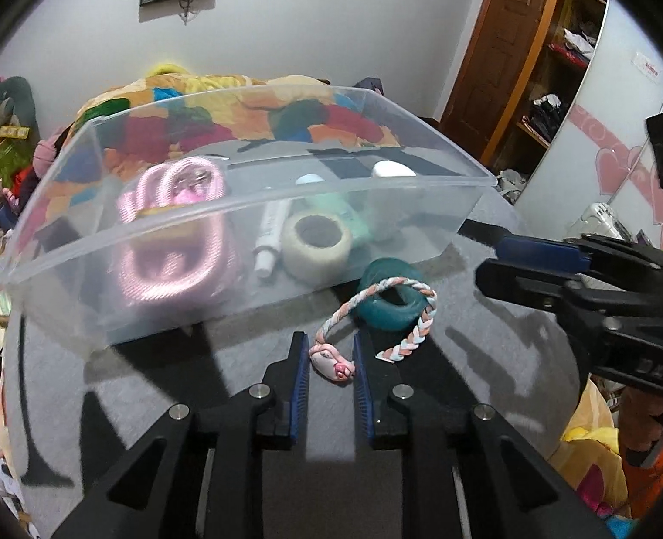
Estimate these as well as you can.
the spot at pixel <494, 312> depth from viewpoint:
16.2 cm
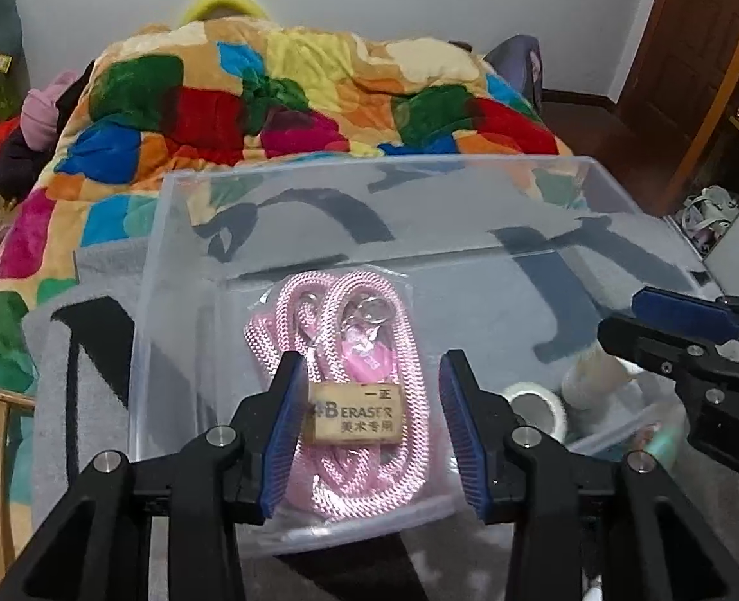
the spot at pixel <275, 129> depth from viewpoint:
58.7 cm
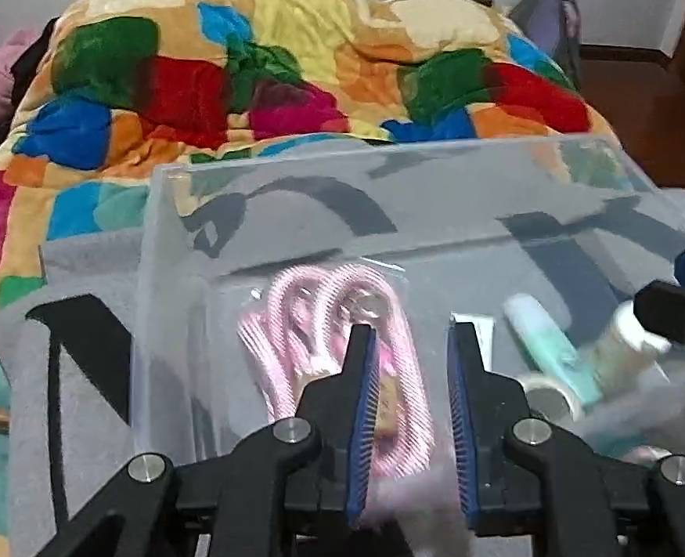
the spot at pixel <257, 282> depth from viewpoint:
26.6 cm
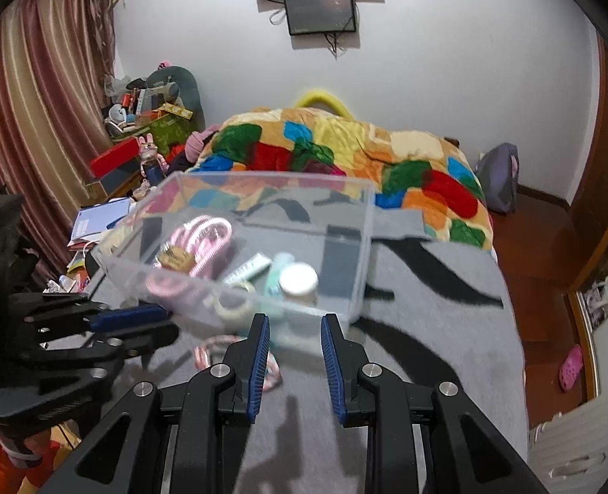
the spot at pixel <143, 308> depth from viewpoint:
15.2 cm
